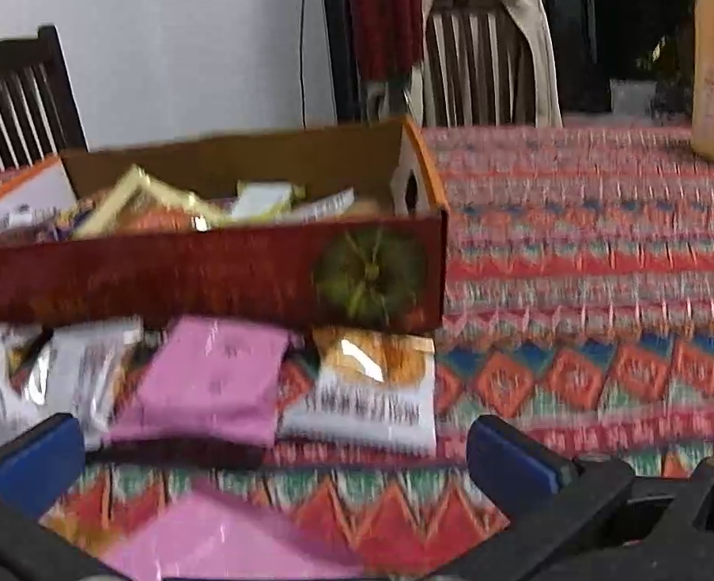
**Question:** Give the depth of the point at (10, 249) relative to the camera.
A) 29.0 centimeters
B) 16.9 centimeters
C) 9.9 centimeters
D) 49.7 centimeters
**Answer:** A)

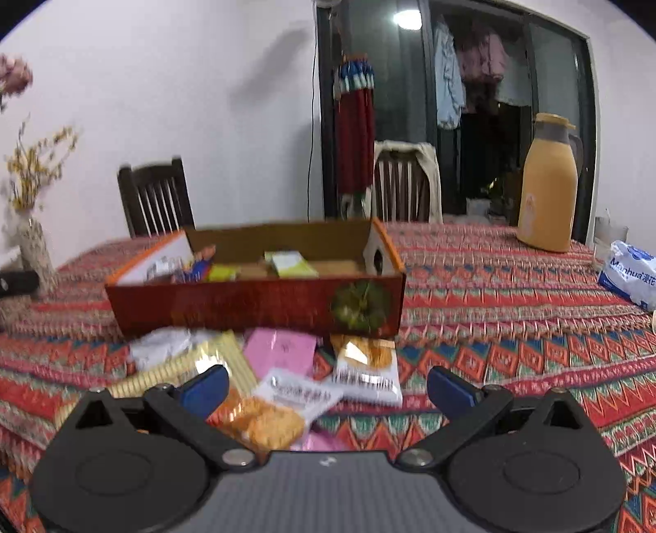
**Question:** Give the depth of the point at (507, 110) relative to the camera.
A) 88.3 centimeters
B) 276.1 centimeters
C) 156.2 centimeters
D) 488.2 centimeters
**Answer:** B)

